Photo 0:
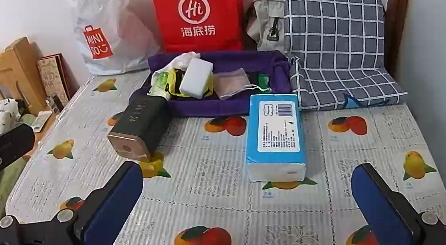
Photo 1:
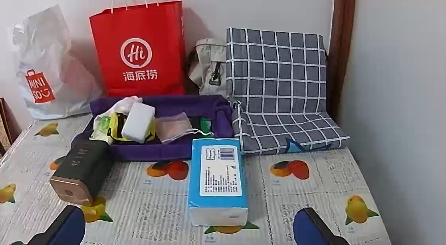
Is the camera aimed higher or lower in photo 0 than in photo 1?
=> lower
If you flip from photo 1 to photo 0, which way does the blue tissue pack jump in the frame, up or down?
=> up
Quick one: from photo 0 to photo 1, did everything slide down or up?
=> down
